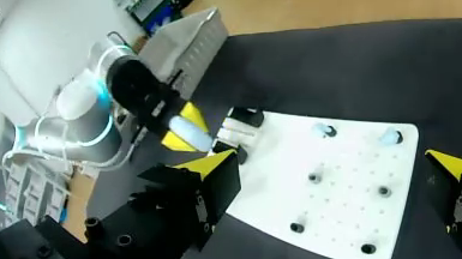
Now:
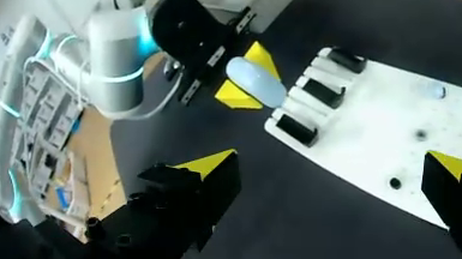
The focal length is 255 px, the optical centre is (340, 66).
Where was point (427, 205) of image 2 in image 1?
[332, 245]
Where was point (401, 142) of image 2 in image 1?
[300, 186]
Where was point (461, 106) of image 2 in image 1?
[353, 140]
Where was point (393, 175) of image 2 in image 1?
[293, 220]
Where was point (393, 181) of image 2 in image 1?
[292, 226]
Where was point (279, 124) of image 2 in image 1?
hidden
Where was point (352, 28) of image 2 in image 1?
[255, 82]
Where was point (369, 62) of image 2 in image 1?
[266, 114]
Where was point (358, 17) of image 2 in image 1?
[260, 70]
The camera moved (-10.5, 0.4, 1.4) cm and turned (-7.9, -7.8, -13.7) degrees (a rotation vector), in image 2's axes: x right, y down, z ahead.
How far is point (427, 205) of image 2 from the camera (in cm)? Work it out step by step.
In image 1: (332, 245)
Lens distortion: too large to triangulate
Depth by eye ≈ 21.8 cm
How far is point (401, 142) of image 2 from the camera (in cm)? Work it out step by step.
In image 1: (300, 186)
Lens distortion: too large to triangulate
Depth by eye ≈ 27.2 cm
